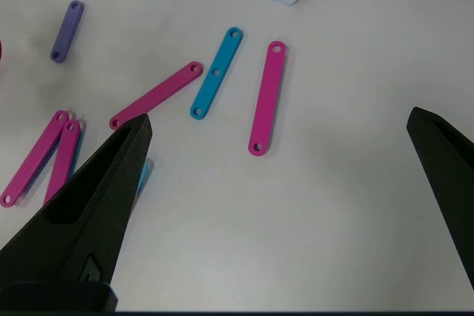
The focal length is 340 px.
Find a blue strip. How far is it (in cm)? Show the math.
Position in the image: (232, 39)
Endpoints: (195, 118), (238, 27)
Apparent size = √((238 - 195)² + (118 - 27)²) = 101 px
Physical size ≈ 12.0 cm
Depth = focal length × physical size / apparent size = 340 × 12.0 / 101 = 40.4 cm
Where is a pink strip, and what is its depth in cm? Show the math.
Position in the image: (191, 72)
Endpoints: (111, 127), (201, 64)
Apparent size = √((201 - 111)² + (127 - 64)²) = 110 px
Physical size ≈ 13.1 cm
Depth = focal length × physical size / apparent size = 340 × 13.1 / 110 = 40.5 cm
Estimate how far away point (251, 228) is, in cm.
34.9
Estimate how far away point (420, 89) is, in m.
0.356
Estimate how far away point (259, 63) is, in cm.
39.2
